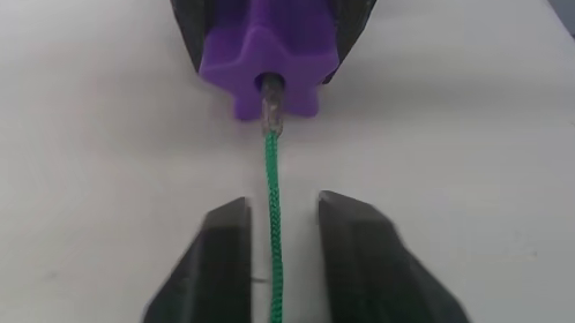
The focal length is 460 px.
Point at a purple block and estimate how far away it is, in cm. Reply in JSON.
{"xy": [274, 28], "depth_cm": 10.2}
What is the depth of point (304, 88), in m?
0.112
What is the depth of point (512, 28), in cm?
13.9
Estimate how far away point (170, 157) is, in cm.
11.9
